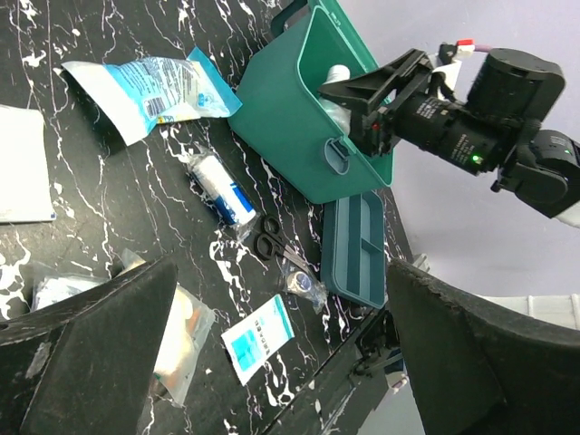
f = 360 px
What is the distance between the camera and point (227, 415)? roughly 35.7cm
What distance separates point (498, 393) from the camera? roughly 7.0cm
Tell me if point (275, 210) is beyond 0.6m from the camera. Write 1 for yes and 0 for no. 0
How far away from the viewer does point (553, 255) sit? roughly 70.3cm
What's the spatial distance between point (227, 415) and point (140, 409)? roughly 27.9cm
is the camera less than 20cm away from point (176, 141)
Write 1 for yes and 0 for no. 0
